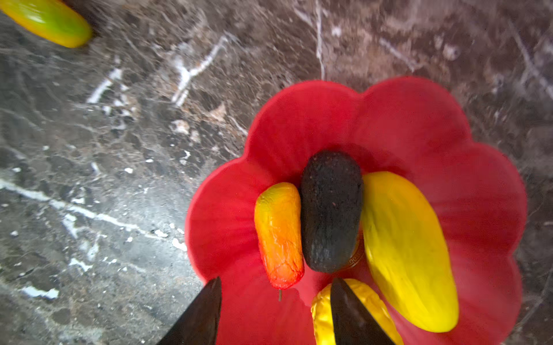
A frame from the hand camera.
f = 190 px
Identify which of the red-to-yellow mango and the fruit bowl located at (404, 125) is farther from the gripper's fingertips.
Answer: The fruit bowl.
The fruit bowl located at (404, 125): which way does the bumpy yellow fruit located at (321, 316) have to move to get there, right or left?
Answer: Right.
Hey, if I nudge the gripper 1cm forward, are the fingertips going to end up short of the bumpy yellow fruit located at (321, 316)?
Answer: Yes.
Assuming the red-to-yellow mango stays put, should the bumpy yellow fruit located at (321, 316) be carried down or up in the picture to reach it?
Answer: Up.
